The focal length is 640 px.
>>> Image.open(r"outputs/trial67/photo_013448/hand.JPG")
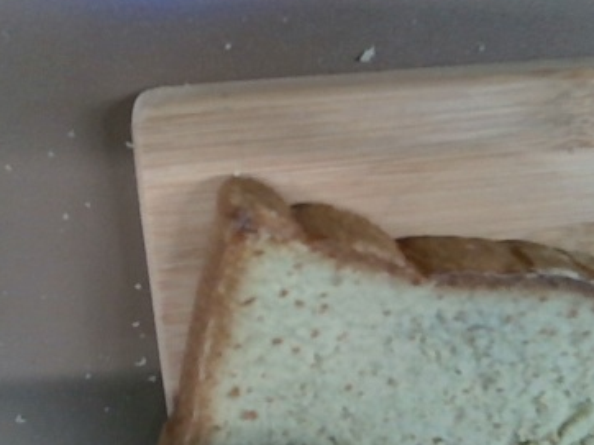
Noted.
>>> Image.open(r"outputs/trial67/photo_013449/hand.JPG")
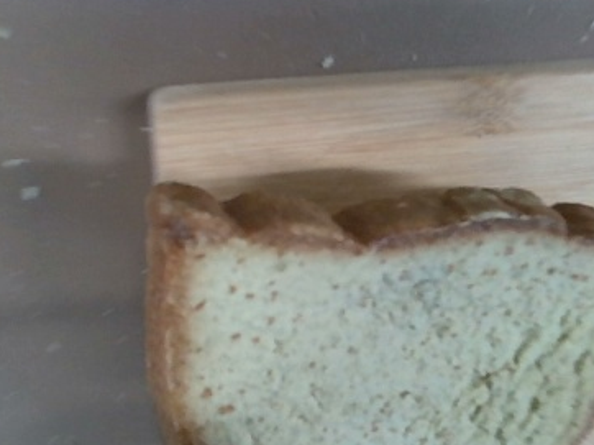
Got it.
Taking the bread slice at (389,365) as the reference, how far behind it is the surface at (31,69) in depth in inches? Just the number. 0.9
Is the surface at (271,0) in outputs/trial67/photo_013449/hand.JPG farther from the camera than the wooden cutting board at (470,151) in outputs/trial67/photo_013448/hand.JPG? yes
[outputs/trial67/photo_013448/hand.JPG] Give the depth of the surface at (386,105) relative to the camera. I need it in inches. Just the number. 5.4
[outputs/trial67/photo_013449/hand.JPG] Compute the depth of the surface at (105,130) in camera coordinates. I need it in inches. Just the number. 7.1
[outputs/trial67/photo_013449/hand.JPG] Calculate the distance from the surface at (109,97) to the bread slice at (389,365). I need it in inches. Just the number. 4.1
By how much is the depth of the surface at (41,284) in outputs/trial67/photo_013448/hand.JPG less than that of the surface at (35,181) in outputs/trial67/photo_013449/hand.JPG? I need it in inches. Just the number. 1.3
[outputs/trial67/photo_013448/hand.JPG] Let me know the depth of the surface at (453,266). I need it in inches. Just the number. 5.4
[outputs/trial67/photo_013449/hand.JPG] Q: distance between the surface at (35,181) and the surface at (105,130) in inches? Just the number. 1.0
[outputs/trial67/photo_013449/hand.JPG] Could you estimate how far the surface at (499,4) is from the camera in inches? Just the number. 7.7
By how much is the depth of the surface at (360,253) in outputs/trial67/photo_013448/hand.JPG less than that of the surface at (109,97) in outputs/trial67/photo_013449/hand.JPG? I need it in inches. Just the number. 1.9
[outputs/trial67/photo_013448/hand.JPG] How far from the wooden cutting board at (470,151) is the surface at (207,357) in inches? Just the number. 2.9
